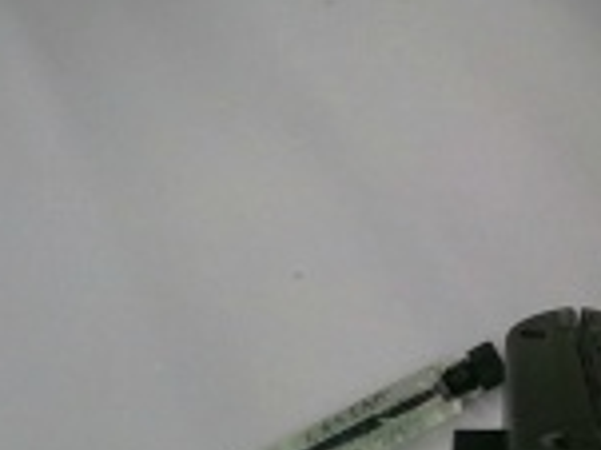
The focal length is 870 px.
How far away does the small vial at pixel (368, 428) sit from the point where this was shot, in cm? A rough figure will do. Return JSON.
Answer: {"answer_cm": 16}
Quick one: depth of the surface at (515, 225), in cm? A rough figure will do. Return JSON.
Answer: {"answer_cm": 17}
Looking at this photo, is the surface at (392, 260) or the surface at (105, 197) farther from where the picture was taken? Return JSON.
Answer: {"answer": "surface at (105, 197)"}
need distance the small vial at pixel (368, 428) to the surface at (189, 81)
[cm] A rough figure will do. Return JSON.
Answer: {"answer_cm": 11}
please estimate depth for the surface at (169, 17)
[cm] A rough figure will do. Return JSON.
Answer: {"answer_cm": 24}
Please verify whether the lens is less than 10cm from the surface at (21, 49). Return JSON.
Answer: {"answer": false}
